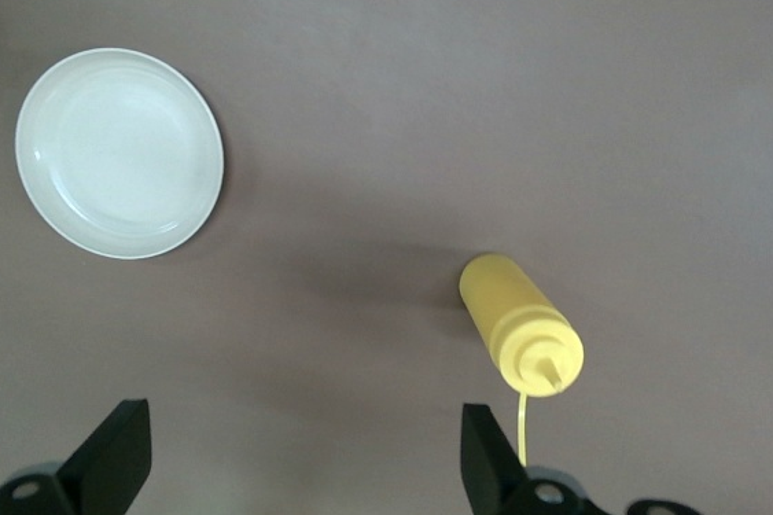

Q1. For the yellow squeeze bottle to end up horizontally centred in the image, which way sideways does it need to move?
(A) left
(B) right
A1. A

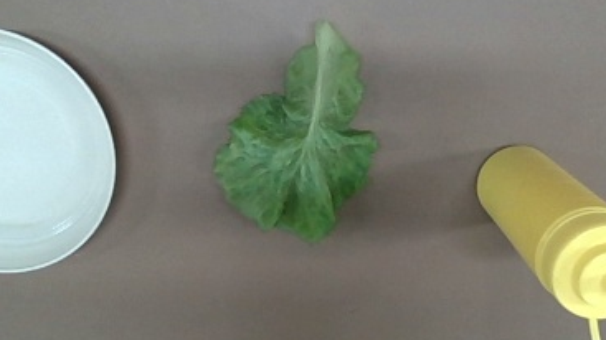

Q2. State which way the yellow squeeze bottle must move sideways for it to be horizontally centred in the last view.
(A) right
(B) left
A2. B

